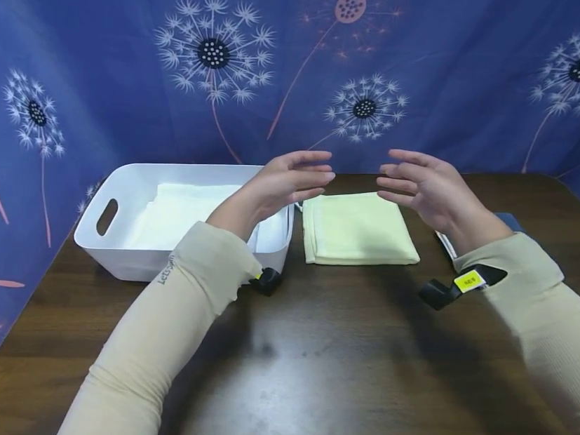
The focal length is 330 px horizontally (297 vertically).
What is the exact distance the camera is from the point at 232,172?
2.085 feet

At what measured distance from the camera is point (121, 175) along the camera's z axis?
1.772 feet

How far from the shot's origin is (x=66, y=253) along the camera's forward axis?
0.546m

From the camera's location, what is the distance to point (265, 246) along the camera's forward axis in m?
0.576

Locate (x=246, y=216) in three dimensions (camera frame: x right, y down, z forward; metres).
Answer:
(-0.046, -0.001, 0.341)

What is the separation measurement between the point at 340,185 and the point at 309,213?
0.417 ft

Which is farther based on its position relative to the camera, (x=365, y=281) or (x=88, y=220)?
(x=365, y=281)

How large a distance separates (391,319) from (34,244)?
55.0 centimetres

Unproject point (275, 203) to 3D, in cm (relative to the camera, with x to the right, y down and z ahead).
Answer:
(-1.7, -1.7, 36.2)

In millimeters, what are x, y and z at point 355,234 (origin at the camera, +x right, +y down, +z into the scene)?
(116, 34, 584)

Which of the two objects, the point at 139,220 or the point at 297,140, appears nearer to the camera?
the point at 139,220

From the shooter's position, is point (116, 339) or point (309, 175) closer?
point (116, 339)

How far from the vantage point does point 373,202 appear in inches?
26.16

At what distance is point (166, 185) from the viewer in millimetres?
581

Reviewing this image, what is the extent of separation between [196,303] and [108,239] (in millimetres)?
294

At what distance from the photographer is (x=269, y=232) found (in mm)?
601

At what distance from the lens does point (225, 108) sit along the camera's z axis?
0.583 meters

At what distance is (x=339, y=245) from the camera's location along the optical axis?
0.565 metres

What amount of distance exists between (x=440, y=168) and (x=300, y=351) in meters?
0.315

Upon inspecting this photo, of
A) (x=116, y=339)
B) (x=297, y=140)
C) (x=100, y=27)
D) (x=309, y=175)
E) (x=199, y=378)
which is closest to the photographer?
(x=116, y=339)

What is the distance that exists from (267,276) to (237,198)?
96 mm

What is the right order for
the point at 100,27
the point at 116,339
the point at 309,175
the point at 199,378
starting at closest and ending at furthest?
the point at 116,339, the point at 309,175, the point at 199,378, the point at 100,27

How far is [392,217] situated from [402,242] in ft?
0.219
